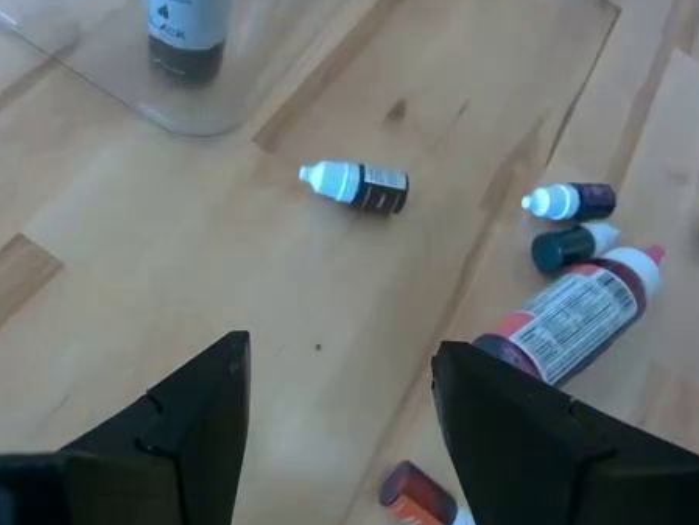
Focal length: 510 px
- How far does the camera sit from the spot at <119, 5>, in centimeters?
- Approx. 23.8 cm.
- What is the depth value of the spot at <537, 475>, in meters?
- Approx. 0.072 m.
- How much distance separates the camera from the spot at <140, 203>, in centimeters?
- Approx. 20.6 cm.
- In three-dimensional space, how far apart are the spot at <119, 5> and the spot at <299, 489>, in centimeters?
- Approx. 23.8 cm.
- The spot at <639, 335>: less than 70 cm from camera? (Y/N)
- Y.
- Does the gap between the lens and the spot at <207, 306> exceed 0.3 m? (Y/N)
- N.
